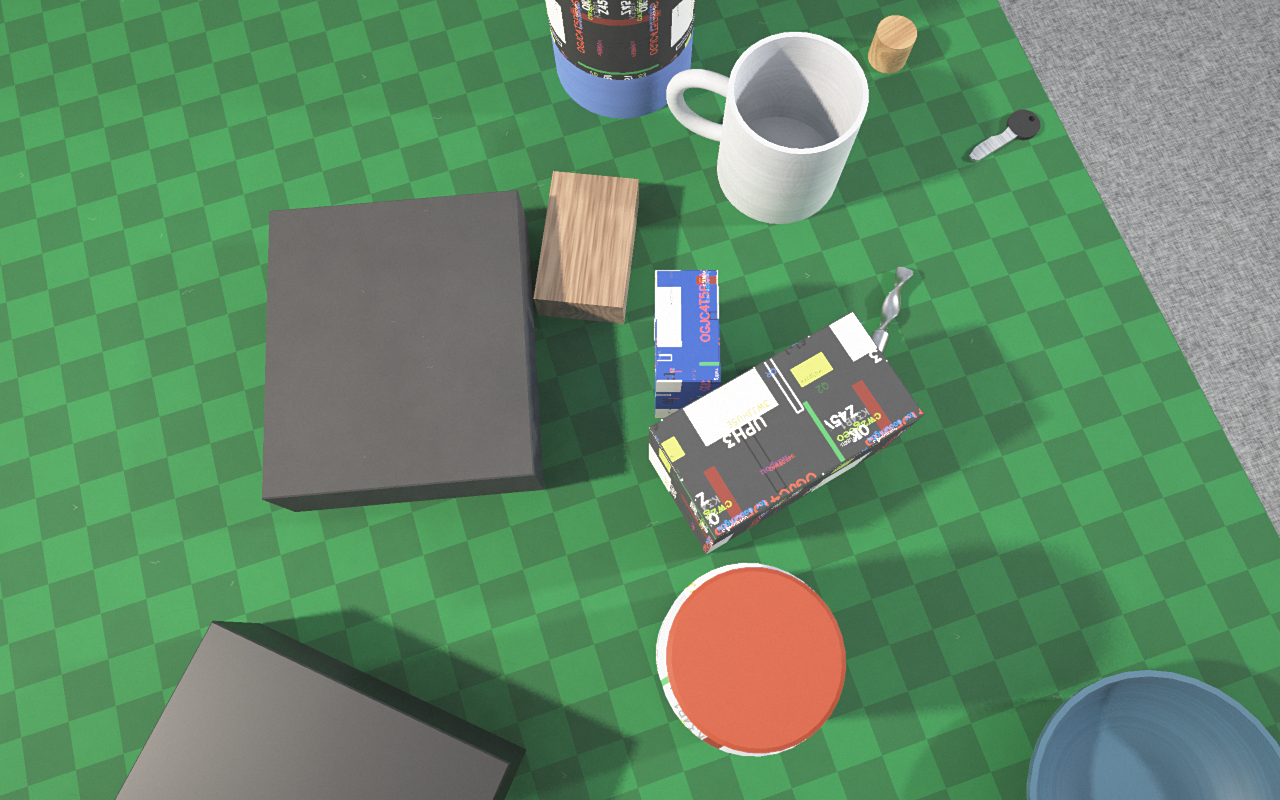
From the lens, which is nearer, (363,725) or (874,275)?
(363,725)

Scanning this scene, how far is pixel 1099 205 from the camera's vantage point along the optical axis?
54.4cm

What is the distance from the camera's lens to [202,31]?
23.01 inches

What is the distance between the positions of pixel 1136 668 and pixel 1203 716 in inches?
1.42

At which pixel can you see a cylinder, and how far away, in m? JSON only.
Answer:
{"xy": [892, 44], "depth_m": 0.548}

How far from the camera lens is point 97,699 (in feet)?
1.55

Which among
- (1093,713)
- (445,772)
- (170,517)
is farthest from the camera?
(170,517)

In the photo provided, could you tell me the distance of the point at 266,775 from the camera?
40.9 centimetres

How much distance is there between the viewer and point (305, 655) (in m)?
0.45

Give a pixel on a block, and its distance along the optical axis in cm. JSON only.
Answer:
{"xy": [587, 247], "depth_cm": 51.1}

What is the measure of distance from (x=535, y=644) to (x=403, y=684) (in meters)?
0.07

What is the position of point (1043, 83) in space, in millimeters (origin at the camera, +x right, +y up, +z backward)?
(722, 566, -1580)

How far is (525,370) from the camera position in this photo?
1.544ft

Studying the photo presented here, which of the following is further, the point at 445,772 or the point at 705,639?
the point at 445,772

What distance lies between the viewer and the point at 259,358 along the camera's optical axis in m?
0.52

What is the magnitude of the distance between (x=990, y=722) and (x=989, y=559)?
8.5 cm

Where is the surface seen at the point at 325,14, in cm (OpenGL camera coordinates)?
(-20.9, 25.6, -58.7)

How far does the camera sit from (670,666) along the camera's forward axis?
342 mm

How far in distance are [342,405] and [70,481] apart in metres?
0.18
